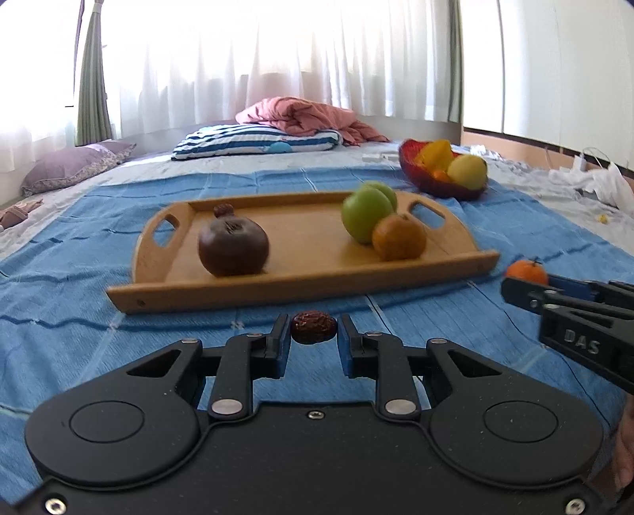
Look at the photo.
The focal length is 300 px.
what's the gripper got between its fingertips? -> a wrinkled dark red date
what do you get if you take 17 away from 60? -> 43
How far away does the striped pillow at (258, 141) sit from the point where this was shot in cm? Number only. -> 108.8
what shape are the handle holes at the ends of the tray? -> rounded, curved slots
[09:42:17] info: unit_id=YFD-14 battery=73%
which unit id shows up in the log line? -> YFD-14
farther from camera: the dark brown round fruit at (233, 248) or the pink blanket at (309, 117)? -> pink blanket
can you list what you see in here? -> gripper, date, tray, fruit, bowl, bed, pillows, pink blanket, curtains
